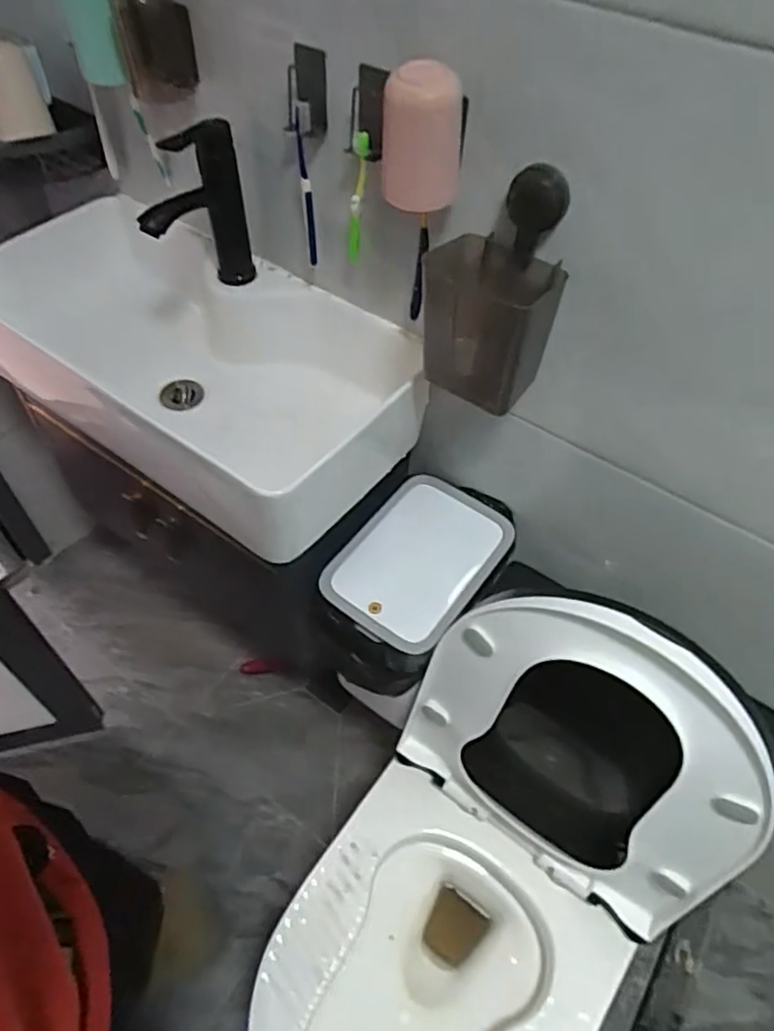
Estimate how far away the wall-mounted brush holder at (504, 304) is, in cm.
65.1
